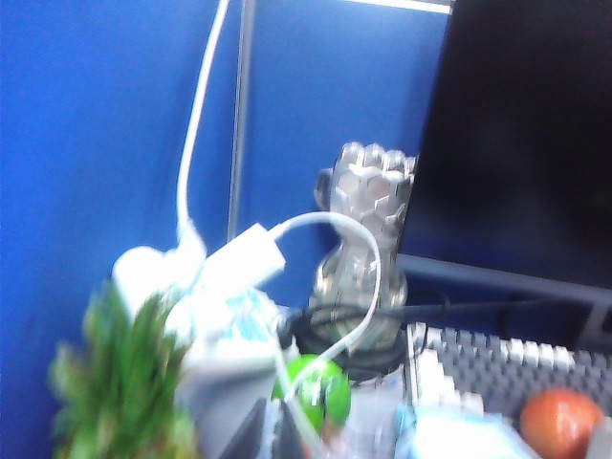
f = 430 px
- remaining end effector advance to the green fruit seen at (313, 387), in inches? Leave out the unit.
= 9.1
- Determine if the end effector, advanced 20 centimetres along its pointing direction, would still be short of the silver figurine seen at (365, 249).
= yes
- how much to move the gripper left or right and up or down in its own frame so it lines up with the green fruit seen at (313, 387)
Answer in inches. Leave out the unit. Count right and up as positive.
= [0.2, -10.2]
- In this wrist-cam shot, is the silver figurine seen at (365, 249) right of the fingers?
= yes
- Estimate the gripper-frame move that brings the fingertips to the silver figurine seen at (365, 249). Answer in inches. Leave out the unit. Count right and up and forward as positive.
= [2.6, -7.3, 14.5]
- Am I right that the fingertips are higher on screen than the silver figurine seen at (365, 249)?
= no
